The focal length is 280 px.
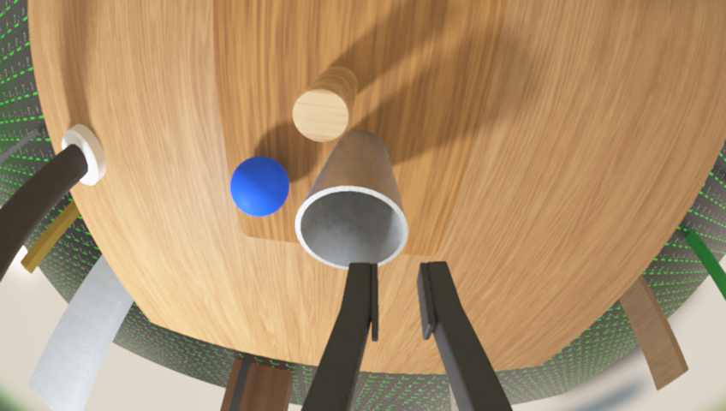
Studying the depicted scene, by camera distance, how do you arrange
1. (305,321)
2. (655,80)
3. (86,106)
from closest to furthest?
(655,80)
(86,106)
(305,321)

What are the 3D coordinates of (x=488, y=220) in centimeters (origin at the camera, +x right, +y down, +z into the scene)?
(14.3, 1.7, 30.2)

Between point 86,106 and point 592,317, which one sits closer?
point 86,106

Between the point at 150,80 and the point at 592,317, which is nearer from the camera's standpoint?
the point at 150,80

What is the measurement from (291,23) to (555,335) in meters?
0.733

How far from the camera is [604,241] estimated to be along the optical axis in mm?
317

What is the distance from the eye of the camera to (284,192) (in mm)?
247

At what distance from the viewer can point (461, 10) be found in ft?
0.577

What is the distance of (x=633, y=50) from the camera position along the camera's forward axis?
0.529ft

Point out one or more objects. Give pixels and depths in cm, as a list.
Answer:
- cylinder (326, 104): 15.4 cm
- cup (354, 214): 23.3 cm
- ball (259, 186): 22.7 cm

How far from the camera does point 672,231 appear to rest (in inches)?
11.78

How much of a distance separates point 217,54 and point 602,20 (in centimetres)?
35.5

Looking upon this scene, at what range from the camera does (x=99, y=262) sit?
93.7cm

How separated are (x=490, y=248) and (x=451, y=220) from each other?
0.076 meters

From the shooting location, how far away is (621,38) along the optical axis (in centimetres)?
15.8

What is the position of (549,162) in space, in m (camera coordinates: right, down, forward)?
(0.195, -0.045, 0.251)

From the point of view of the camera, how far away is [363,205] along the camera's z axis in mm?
241

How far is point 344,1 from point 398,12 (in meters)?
0.042
